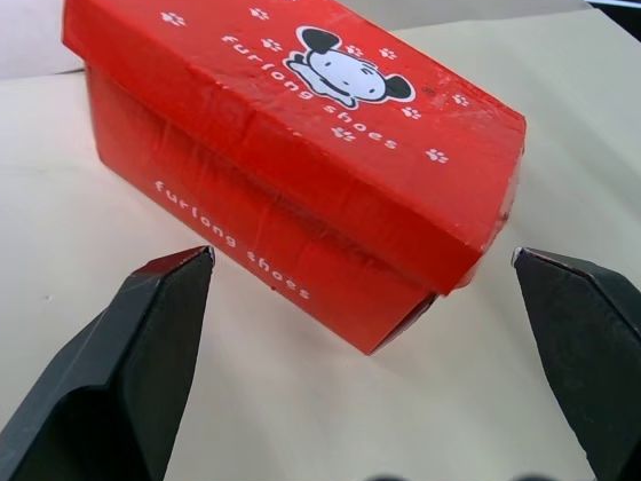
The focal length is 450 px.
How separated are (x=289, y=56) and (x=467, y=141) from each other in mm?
79

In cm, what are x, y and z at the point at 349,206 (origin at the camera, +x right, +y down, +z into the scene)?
(1.0, -1.1, 15.0)

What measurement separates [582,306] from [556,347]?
1.1cm

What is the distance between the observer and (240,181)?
16.9 centimetres

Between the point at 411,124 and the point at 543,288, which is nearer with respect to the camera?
the point at 543,288

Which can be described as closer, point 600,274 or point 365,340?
point 600,274

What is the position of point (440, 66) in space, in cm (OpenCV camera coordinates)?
(5.9, -8.6, 22.1)

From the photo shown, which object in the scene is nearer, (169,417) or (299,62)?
(169,417)

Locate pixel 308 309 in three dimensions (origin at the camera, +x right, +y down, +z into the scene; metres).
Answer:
(-0.005, 0.030, 0.198)

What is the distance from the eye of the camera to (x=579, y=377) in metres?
0.076

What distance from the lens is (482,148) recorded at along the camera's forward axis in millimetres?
183

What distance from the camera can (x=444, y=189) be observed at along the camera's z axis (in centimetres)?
15.3

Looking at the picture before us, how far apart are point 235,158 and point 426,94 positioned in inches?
3.60

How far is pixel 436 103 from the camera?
0.639 feet

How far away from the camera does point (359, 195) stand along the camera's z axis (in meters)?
0.147

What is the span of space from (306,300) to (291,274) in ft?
0.048

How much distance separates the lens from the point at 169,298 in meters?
0.076

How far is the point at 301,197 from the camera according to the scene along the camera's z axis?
156 millimetres

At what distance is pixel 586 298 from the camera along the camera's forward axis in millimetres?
76

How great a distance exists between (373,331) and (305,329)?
29 mm

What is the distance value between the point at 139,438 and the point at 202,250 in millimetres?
44
